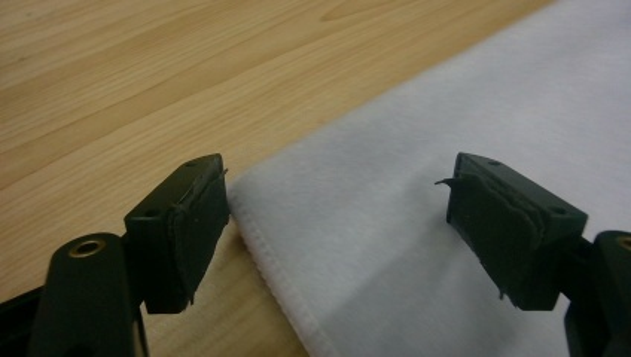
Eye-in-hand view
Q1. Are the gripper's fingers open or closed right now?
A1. The gripper's fingers are open, with a wide gap between them.

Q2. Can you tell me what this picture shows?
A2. A close-up view shows two dark gripper fingers over a pale cloth with a stitched edge, lying on a wood-grain surface.

Q3. What depth would a depth sensor at the camera report for point x=238, y=287? Reply in plain English.
A3. The estimated depth of point x=238, y=287 from the camera is 10 cm.

Q4. Which is at a greater distance from the camera, point x=101, y=116 or point x=212, y=336? Reply in plain English.
A4. Comparing point x=101, y=116 with point x=212, y=336, the object at greater depth is point x=101, y=116.

Q5. the depth at point x=61, y=264? Reply in plain English.
A5. The image puts point x=61, y=264 at a depth of 6 cm.

Q6. Estimate the distance from the camera to the towel near x=417, y=223. Reply in plain English.
A6. In this image, the depth of the towel near x=417, y=223 is roughly 10 cm.

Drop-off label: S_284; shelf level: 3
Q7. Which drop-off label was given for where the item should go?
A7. The drop-off label is S_284.

